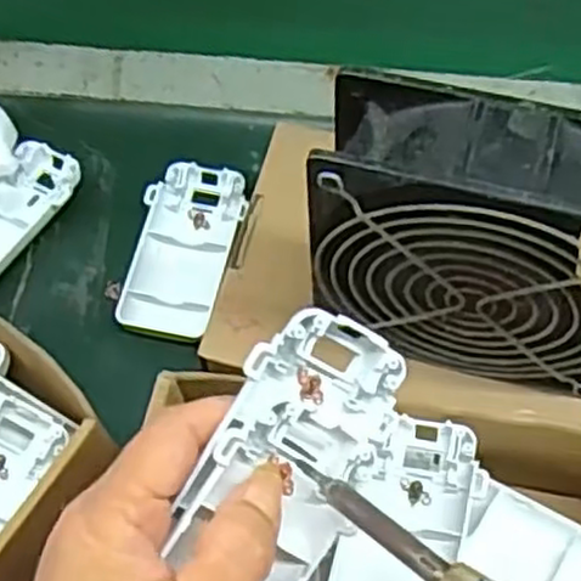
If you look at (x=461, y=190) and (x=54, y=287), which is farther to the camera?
(x=54, y=287)

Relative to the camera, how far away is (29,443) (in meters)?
0.362

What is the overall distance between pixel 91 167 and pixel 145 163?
0.028 metres

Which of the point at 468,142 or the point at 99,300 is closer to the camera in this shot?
the point at 468,142

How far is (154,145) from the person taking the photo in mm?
479

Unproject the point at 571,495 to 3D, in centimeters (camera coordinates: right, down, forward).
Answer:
(12.3, 9.0, 38.0)

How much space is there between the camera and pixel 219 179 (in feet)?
1.504

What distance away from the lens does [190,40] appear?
854 millimetres

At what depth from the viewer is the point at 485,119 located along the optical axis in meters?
0.275

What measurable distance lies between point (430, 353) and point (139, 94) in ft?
0.785

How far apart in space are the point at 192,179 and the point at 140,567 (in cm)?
25.4

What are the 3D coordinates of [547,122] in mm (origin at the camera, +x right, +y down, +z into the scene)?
(79, -52, 273)

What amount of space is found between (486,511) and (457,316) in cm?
8.3

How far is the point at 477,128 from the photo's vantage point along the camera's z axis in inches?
10.81

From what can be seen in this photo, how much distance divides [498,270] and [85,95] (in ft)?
0.948

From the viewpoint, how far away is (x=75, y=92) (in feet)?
1.610

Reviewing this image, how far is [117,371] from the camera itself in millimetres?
431

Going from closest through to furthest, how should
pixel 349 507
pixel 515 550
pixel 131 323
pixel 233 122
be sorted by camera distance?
pixel 349 507, pixel 515 550, pixel 131 323, pixel 233 122

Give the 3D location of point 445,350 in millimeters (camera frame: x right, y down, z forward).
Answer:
(62, 24, 351)

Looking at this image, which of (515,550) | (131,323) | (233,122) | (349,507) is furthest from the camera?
(233,122)

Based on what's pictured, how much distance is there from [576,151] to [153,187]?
9.38 inches

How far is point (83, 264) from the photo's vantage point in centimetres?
44.9

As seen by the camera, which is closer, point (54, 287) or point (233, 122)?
point (54, 287)
